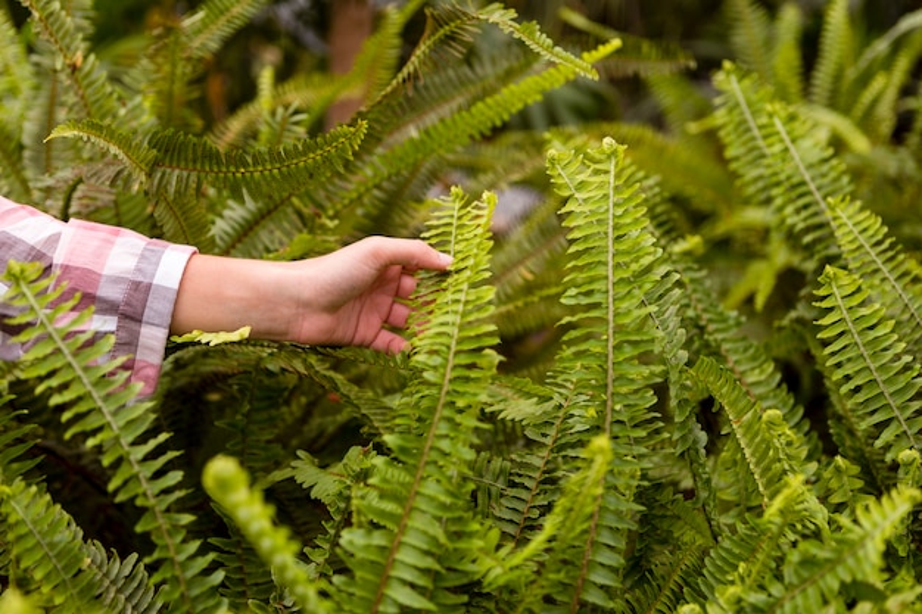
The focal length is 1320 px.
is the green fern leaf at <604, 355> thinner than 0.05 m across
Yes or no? No.
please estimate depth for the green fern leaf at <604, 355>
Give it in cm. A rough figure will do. Roughly 96 cm.
